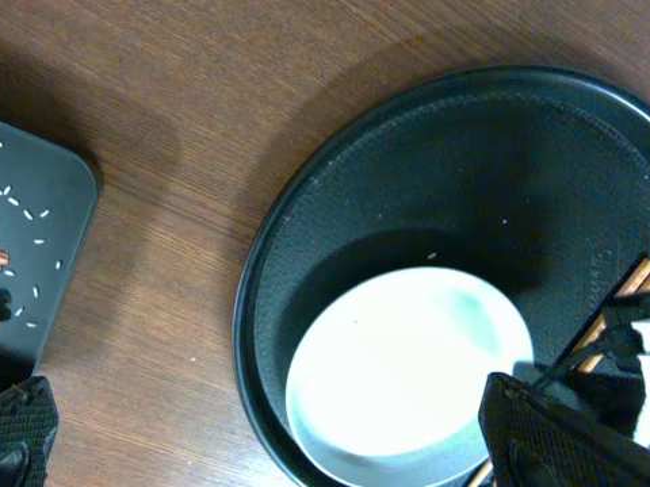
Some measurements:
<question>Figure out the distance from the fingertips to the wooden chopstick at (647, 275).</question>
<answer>377 millimeters</answer>
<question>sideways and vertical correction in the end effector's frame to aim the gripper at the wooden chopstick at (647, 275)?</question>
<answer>289 millimeters to the right; 97 millimeters down</answer>
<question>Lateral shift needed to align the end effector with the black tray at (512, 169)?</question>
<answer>170 millimeters to the right</answer>
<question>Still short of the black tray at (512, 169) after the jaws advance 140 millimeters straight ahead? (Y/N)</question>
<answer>Y</answer>
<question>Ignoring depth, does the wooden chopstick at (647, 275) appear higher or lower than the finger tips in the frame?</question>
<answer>higher</answer>
